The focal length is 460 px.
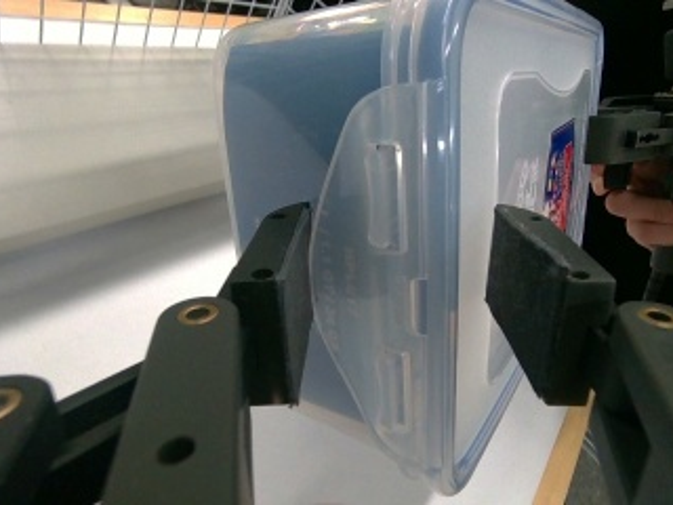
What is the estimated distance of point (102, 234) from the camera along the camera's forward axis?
10.77 inches

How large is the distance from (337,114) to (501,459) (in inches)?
11.07

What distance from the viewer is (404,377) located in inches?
4.64

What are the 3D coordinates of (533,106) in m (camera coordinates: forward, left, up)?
(0.167, -0.075, 0.055)

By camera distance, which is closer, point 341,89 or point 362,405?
point 341,89

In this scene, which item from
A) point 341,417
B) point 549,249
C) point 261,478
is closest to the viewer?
point 549,249

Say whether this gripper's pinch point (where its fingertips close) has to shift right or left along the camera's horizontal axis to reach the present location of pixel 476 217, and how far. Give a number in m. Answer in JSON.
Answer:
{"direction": "right", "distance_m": 0.026}

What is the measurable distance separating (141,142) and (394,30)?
10.42 inches

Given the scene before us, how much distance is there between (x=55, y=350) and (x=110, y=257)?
0.061 metres

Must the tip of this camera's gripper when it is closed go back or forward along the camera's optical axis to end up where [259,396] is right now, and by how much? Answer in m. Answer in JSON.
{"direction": "back", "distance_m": 0.021}

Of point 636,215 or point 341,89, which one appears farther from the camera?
point 636,215

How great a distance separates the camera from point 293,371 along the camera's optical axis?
3.38 inches

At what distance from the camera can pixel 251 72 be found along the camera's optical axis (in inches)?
5.00

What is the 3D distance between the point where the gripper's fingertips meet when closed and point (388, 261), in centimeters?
0.7

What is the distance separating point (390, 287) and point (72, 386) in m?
0.178

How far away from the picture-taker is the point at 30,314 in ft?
0.750

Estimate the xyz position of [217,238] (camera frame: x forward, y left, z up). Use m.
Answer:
(0.311, 0.078, 0.009)

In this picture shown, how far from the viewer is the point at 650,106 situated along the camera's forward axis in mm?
253

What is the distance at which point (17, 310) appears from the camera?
0.227 metres

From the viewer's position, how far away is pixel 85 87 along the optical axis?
0.324 metres

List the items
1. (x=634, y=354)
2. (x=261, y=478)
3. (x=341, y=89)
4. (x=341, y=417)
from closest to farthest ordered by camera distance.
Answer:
(x=634, y=354) → (x=341, y=89) → (x=341, y=417) → (x=261, y=478)

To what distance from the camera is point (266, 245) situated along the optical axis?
93mm

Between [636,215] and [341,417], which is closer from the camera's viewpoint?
[341,417]

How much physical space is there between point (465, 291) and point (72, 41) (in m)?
0.364

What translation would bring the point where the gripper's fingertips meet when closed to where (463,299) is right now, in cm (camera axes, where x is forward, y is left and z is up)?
(1.0, -2.0, -1.7)

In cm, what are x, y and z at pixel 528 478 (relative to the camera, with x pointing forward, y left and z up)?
(30.2, -13.2, -15.6)

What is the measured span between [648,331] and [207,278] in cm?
25.5
